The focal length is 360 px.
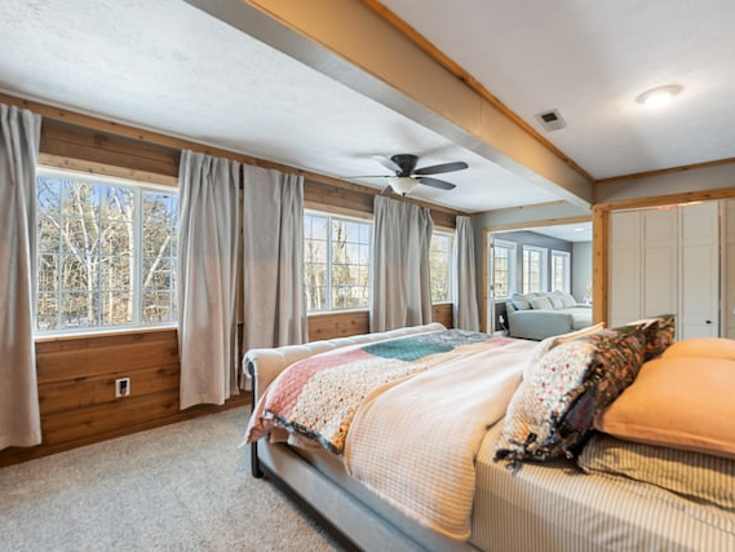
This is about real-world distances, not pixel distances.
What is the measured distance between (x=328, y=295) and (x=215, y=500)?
8.83ft

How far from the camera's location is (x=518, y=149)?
2.73 metres

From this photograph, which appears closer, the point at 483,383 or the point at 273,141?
the point at 483,383

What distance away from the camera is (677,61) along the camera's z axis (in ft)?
6.51

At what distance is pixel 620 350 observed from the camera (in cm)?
122

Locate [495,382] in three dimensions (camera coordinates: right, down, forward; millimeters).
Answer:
(563, 468, 1614)

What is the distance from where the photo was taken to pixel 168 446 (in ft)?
8.46

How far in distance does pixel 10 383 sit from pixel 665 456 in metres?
3.35

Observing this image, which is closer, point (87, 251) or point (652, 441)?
point (652, 441)

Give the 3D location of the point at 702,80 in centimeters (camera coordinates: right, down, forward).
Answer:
(197, -115, 219)

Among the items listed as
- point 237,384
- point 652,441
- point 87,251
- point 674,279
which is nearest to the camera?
point 652,441

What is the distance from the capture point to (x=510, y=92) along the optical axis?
2.29 metres

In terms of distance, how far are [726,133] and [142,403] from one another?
5.17 metres

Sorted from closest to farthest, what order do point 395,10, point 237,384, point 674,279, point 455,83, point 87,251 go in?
1. point 395,10
2. point 455,83
3. point 87,251
4. point 237,384
5. point 674,279

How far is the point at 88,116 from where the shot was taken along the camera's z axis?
2567 mm

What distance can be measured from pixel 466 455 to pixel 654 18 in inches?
80.2

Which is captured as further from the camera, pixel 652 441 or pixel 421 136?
pixel 421 136

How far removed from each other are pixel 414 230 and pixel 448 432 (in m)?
4.10

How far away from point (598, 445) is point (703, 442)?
0.25m

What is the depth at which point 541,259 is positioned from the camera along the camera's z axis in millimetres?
9522

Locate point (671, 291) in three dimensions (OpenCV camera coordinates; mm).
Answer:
(3300, 170, 4032)

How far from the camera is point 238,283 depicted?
3439mm

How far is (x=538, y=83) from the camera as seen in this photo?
219 cm
